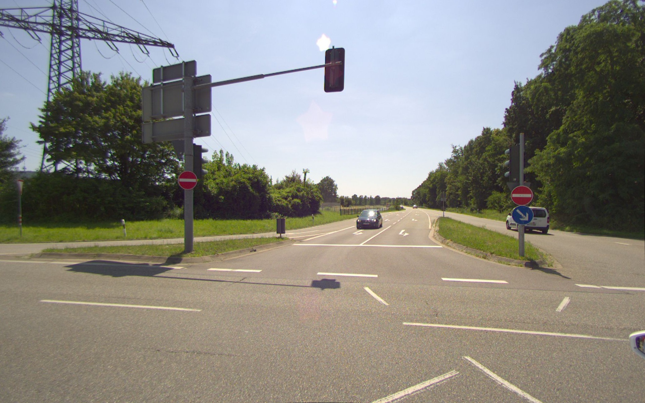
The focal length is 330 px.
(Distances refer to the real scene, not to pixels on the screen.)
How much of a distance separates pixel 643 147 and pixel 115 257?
110 feet

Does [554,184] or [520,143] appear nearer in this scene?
[554,184]

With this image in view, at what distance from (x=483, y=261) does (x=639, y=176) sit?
23.2 meters

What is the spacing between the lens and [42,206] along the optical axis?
22.2 metres

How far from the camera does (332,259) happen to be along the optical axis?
32.2ft

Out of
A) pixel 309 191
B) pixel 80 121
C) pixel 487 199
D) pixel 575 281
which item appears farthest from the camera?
pixel 487 199

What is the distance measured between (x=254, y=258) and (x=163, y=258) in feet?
8.86

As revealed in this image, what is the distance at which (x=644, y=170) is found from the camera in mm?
24815

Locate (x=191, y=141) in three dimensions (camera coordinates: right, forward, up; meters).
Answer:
(-4.47, 11.13, 2.03)

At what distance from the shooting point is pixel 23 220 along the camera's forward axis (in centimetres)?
2037

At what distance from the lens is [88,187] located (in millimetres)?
22585

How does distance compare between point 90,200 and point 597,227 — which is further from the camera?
point 597,227

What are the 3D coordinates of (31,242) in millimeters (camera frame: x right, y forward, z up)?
(-12784, 14415, -1610)

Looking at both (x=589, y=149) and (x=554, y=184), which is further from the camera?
(x=554, y=184)

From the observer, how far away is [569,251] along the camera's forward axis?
41.4 ft

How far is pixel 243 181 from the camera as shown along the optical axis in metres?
31.0

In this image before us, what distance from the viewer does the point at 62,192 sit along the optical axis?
21853mm

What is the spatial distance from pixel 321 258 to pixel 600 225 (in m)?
26.2

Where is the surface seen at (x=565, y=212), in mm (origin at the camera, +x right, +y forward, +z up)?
(22146, 30443, -720)

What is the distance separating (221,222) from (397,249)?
52.9 ft

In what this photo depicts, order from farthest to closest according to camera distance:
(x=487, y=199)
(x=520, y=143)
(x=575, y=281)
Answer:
1. (x=487, y=199)
2. (x=520, y=143)
3. (x=575, y=281)

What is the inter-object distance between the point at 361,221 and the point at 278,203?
11.3m

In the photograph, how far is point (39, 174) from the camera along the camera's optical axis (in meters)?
22.1
